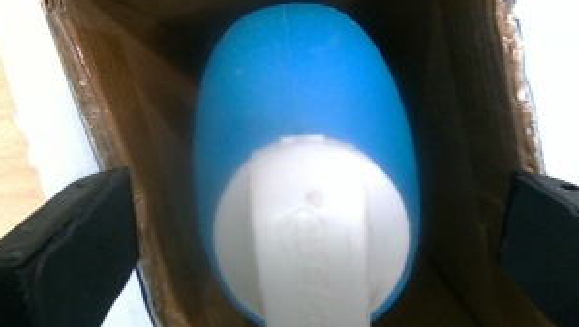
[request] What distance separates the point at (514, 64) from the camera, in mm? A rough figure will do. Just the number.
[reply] 93
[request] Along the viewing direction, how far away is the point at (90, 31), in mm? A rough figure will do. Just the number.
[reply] 102
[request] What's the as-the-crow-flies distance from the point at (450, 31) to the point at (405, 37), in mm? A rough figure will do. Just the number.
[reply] 43
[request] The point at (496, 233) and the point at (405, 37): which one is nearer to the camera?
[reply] point at (496, 233)
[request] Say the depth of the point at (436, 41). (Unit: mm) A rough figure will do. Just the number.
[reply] 130
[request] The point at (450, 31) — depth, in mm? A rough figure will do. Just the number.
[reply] 117
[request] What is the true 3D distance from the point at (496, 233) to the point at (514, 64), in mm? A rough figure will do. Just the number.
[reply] 44
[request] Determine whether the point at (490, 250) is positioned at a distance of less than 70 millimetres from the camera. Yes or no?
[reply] No.
